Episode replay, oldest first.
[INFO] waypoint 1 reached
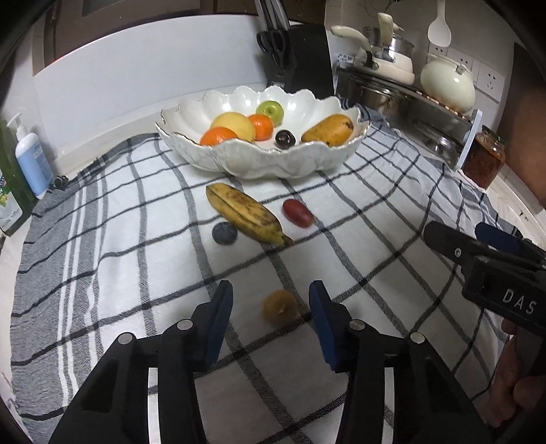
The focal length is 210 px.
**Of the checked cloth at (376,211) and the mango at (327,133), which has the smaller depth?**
The checked cloth is nearer.

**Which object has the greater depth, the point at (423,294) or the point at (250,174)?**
The more distant is the point at (250,174).

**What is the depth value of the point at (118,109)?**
That's 28.0 centimeters.

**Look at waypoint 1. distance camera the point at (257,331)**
Maybe 12.7 centimeters.

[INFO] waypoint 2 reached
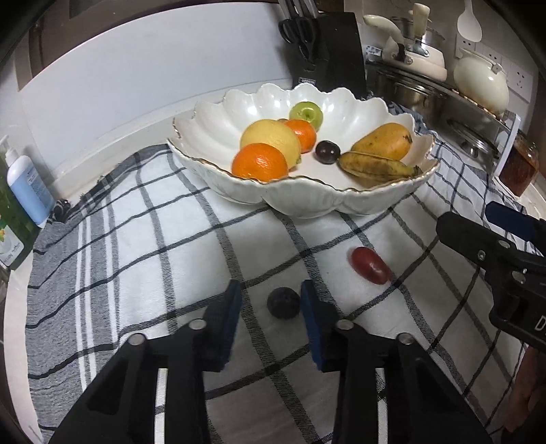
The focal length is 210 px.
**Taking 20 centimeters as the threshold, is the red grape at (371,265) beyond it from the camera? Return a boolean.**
false

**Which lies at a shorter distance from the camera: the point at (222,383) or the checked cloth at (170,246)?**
The point at (222,383) sits closer.

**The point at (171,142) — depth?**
The depth is 15.0 centimeters.

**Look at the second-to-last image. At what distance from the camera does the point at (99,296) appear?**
It's 12.6 centimeters away.

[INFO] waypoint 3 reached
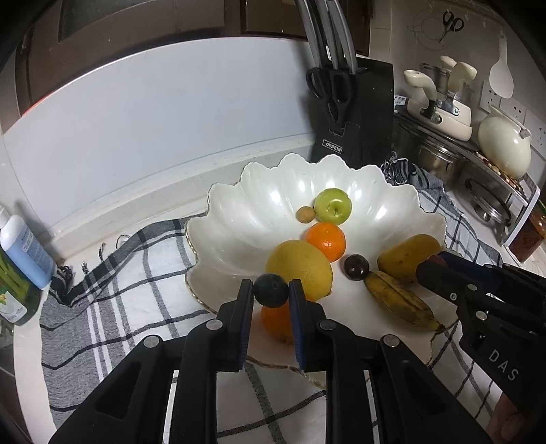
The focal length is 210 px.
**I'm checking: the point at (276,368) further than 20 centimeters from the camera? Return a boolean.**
false

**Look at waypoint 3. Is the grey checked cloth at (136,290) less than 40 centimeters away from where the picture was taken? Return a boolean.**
true

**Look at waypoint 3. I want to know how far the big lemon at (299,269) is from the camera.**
Maybe 16.6 centimeters.

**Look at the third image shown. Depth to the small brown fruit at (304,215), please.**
It's about 26.5 centimeters away.

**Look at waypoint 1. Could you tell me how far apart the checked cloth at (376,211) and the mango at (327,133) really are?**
I get 11.8 centimeters.

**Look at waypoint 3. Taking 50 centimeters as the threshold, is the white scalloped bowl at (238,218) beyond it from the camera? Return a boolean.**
false

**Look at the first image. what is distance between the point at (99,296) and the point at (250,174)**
Around 18.0 centimeters.

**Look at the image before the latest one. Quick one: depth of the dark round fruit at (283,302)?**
Close to 12.3 centimeters.

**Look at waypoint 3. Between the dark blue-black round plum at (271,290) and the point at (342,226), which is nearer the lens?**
The dark blue-black round plum at (271,290) is nearer the lens.

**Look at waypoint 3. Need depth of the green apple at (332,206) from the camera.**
Maybe 24.4 centimeters.

